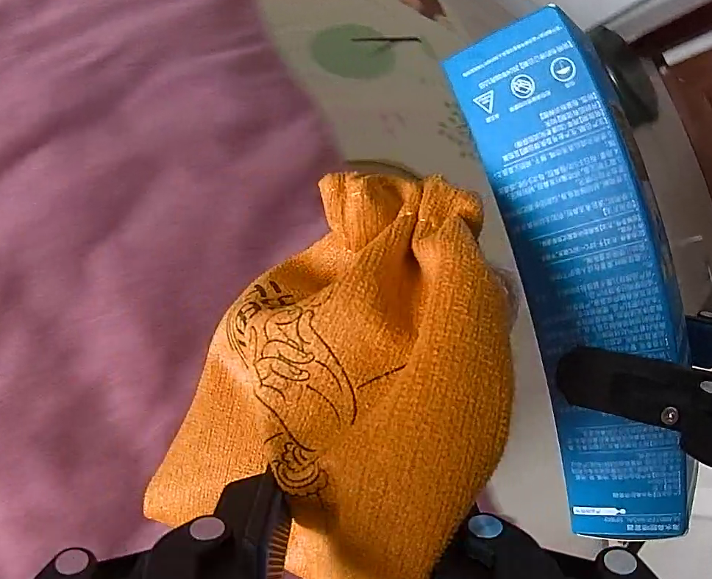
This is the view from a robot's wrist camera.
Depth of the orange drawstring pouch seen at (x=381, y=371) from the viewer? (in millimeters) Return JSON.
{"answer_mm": 95}

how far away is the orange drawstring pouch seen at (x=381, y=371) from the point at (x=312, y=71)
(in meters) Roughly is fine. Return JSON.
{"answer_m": 0.88}

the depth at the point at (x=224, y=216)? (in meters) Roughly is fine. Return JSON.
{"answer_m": 0.20}

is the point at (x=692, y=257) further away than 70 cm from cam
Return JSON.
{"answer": true}

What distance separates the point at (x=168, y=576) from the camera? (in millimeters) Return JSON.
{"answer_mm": 57}

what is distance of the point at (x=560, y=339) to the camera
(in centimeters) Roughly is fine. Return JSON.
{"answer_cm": 13}

